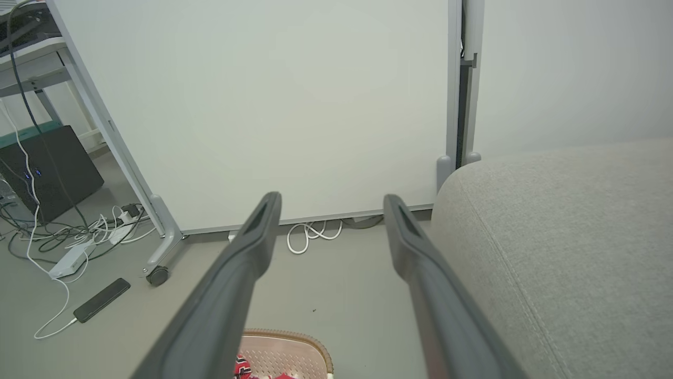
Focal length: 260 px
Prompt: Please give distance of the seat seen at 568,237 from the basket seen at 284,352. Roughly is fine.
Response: 459mm.

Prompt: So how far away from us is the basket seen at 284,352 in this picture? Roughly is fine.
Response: 454mm.

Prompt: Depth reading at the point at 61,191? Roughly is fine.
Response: 1535mm.

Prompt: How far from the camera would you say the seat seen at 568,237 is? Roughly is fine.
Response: 258mm.

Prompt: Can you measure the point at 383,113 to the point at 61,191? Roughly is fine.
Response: 2050mm.

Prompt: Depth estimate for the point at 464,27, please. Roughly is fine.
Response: 577mm.

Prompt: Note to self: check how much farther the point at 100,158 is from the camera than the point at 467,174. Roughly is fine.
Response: 2159mm.

